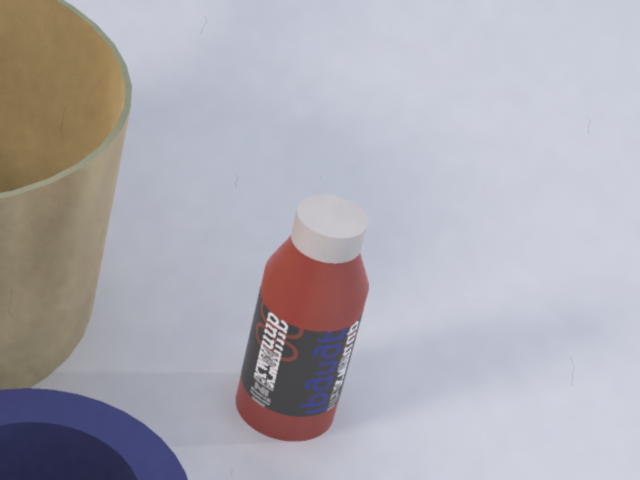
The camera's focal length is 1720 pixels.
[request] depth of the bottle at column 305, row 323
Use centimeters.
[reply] 71.7 centimeters
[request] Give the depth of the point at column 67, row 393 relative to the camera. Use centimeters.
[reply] 68.2 centimeters
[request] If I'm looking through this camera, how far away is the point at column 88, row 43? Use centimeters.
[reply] 78.5 centimeters
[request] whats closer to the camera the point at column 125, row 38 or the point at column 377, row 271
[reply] the point at column 377, row 271
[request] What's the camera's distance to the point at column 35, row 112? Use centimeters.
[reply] 82.8 centimeters
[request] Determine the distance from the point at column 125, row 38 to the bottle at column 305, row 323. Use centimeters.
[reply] 34.1 centimeters
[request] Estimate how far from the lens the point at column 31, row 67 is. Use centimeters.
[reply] 81.8 centimeters
